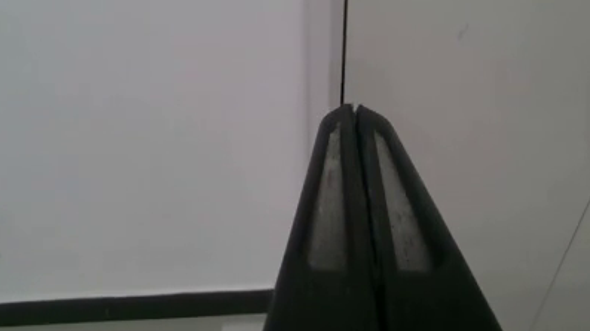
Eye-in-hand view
The spot at pixel [482, 42]: less than 500 millimeters from camera? (Y/N) -> Y.
So how far away from us is the spot at pixel [532, 259] in this picture (millimetres)? A rough figure will do. -> 477 millimeters.
How far does the camera sit from the spot at pixel [162, 287] (millimetres)? A rough figure will do. -> 834 millimeters.
camera to the spot at pixel [440, 132] distance pls
I need it in millimetres. A rough figure will do. -> 366 millimeters.
